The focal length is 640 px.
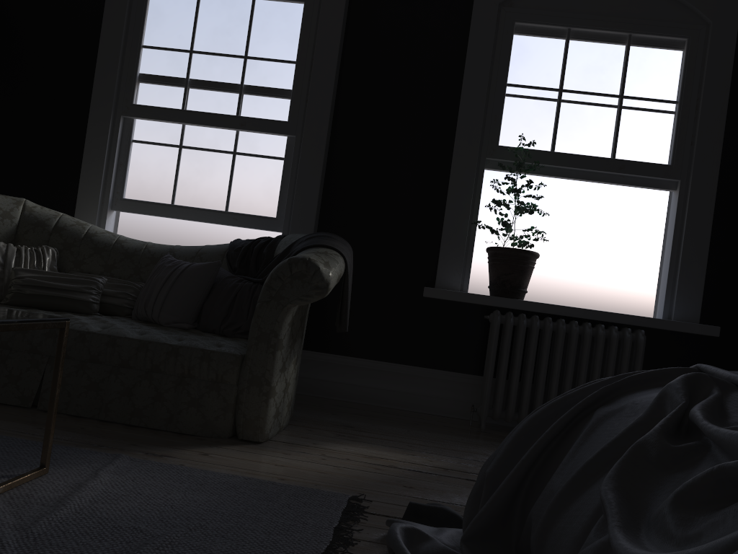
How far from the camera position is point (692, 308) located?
4.44 metres

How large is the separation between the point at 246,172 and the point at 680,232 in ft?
10.5

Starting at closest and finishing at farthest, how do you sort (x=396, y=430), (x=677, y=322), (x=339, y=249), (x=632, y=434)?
(x=632, y=434)
(x=339, y=249)
(x=396, y=430)
(x=677, y=322)

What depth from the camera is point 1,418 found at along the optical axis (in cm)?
294

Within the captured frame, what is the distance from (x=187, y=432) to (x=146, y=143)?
2.70 meters

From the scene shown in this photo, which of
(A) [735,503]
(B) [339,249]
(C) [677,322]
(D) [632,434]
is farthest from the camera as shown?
(C) [677,322]

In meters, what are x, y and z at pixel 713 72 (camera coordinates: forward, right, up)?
(4.46, 2.40, 1.52)

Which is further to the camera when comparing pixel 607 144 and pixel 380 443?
pixel 607 144

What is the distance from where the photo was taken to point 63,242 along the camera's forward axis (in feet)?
14.0

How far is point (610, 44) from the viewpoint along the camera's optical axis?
4.59 m

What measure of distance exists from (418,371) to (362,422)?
0.83 m

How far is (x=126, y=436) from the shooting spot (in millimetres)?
2937

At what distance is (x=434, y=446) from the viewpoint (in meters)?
3.63

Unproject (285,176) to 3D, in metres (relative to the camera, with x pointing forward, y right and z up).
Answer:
(4.80, -0.63, 0.85)

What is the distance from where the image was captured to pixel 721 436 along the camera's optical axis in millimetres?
1190

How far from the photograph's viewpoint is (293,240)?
12.9ft

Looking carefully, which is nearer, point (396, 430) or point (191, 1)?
point (396, 430)

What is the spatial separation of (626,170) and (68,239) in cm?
388

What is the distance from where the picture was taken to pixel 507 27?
4627 mm

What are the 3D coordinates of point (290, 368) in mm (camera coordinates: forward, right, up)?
(3423, -423, -424)

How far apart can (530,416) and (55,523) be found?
150 cm

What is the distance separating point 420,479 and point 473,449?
88cm

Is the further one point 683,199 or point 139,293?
point 683,199
